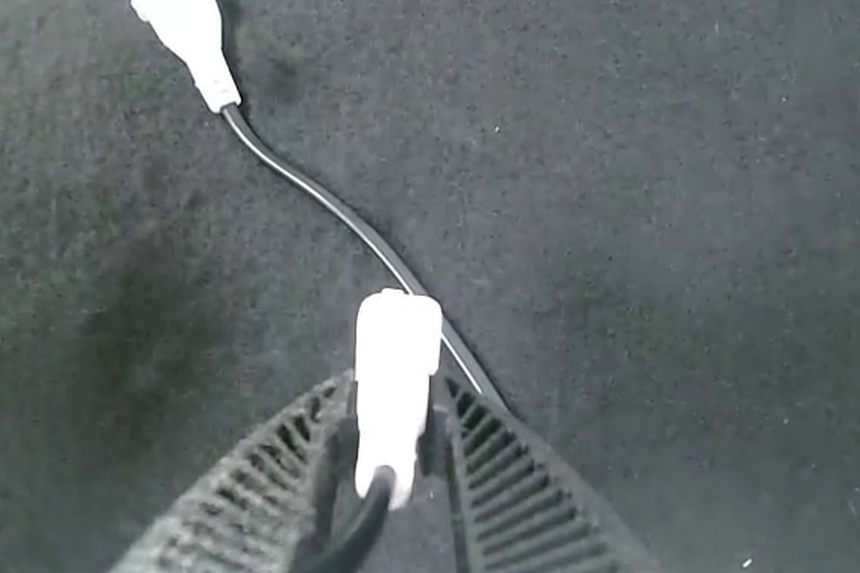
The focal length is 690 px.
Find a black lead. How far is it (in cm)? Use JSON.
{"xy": [325, 572], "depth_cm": 9.0}
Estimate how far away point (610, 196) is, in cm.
18.8
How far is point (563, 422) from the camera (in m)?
0.18
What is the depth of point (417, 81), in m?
0.20
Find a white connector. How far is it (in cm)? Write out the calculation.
Location: (396, 352)
Opposite edges: (357, 396), (429, 401)
Size in the image = sqrt((429 - 357)^2 + (401 - 396)^2) = 72 px
Real size ≈ 1.3 cm
Distance = focal length * real size / size in the image = 690 * 1.3 / 72 = 12.5 cm
